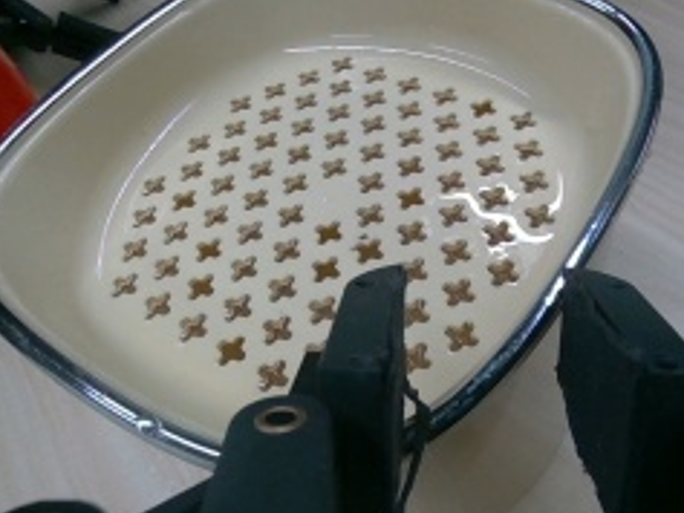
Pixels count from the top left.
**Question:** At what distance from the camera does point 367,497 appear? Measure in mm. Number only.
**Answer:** 77

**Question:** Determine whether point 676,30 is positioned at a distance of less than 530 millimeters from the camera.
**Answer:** yep

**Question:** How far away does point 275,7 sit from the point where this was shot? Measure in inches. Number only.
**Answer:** 7.8

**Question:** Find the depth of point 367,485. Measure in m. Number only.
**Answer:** 0.076

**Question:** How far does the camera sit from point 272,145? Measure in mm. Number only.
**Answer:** 194

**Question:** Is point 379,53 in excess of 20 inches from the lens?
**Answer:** nope

